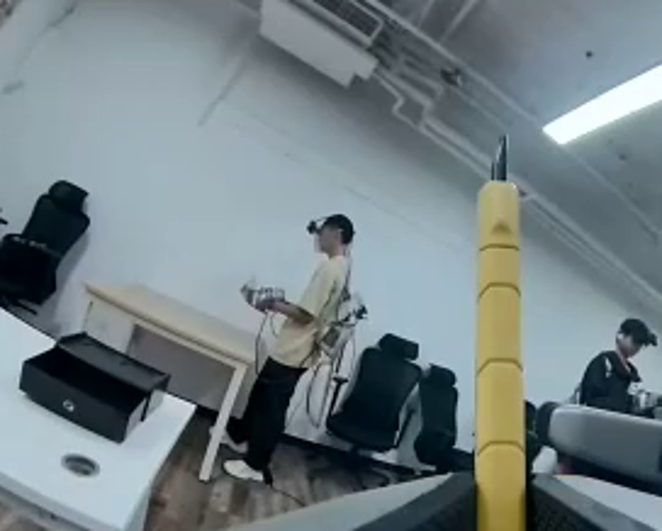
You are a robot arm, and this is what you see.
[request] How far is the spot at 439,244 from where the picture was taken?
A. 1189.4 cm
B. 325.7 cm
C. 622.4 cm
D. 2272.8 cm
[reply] B
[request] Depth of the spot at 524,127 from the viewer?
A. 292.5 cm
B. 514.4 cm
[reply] A
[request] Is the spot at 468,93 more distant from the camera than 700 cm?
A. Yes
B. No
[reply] B
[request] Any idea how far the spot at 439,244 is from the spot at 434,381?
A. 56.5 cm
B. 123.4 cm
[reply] B
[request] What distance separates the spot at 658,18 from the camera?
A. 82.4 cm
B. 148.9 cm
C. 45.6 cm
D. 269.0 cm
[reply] B
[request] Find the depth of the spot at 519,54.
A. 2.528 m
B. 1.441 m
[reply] A
